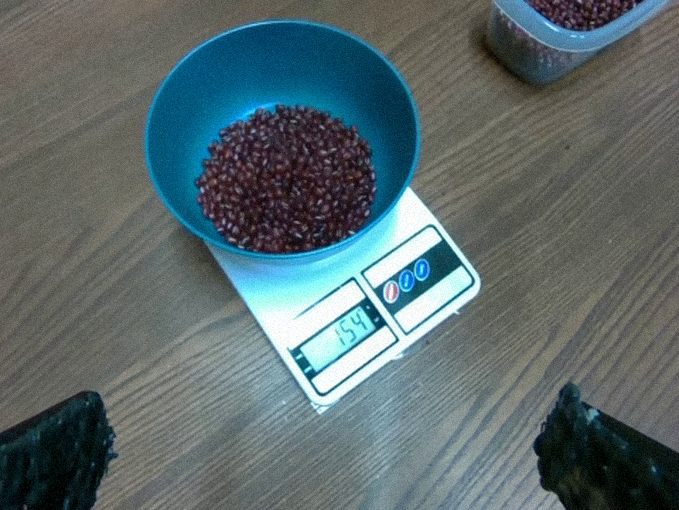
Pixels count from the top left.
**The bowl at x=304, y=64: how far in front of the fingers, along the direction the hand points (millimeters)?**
287 mm.

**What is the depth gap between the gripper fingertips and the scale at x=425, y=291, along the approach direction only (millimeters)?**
220 mm.

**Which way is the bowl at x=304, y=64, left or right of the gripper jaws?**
Left.

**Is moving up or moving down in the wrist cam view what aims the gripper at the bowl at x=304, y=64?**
Up.

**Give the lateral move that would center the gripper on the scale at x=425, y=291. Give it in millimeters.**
Right: 66 mm.

